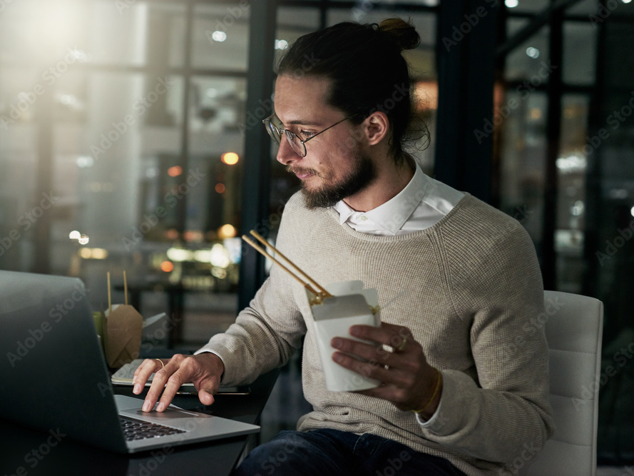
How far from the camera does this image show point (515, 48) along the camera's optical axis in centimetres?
347

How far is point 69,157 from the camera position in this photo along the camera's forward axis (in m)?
4.85

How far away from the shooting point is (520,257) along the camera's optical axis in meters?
1.26

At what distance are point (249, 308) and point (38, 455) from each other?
824 mm

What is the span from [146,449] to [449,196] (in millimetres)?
878

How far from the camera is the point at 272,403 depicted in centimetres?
367

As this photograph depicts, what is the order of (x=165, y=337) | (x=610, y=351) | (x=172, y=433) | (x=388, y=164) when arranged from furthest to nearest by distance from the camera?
1. (x=165, y=337)
2. (x=610, y=351)
3. (x=388, y=164)
4. (x=172, y=433)

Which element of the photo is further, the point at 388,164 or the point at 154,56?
the point at 154,56

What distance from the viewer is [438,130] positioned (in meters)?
2.53

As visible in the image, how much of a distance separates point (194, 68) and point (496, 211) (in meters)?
3.88

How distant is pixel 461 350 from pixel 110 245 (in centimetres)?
401

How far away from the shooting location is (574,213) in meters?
3.24

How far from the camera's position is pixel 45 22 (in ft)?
16.3

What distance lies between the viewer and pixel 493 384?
117 cm

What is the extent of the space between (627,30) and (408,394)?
2991 mm

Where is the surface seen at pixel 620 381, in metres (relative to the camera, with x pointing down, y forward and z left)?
(0.76, 3.07, -1.62)

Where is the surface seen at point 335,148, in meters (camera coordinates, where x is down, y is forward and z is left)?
(-0.22, 1.46, -0.05)

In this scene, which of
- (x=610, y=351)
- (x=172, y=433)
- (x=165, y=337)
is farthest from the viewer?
(x=165, y=337)

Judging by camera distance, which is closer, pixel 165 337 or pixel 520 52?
pixel 520 52

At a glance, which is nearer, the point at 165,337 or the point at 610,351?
the point at 610,351

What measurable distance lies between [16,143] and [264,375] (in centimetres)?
420

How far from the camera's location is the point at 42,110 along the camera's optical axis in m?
4.87

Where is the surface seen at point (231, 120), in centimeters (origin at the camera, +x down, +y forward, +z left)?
(-95, 471, 70)
